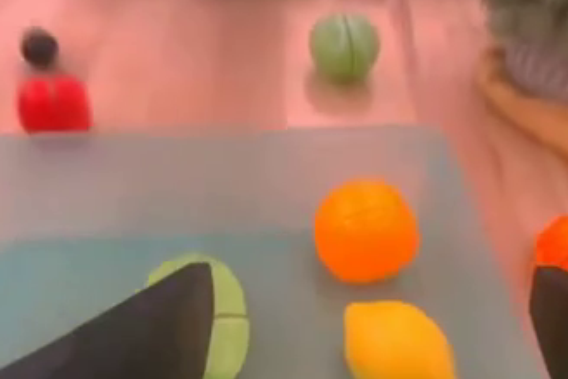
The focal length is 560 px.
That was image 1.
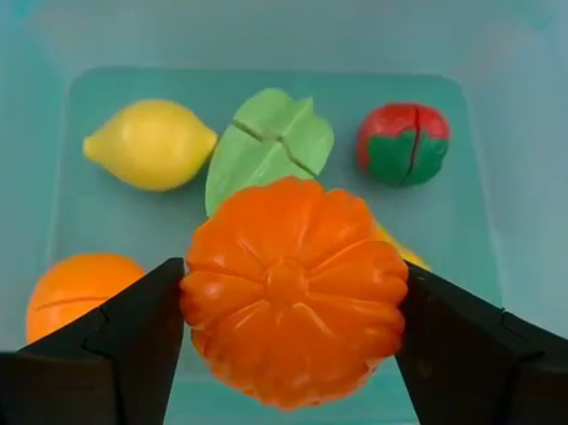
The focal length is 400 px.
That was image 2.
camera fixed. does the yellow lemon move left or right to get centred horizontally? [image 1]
left
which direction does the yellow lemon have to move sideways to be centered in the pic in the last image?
right
